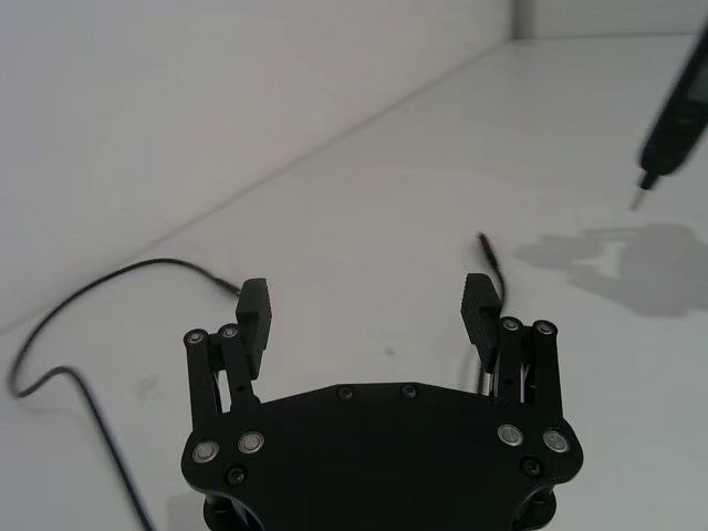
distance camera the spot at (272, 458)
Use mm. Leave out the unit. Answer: 98
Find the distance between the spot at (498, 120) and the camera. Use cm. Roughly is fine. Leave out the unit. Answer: 55
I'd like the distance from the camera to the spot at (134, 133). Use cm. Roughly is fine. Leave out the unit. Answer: 51
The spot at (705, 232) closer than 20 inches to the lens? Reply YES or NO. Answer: YES
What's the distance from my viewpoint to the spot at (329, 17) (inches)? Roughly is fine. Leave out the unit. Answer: 24
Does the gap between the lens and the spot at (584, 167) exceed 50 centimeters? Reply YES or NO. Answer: NO
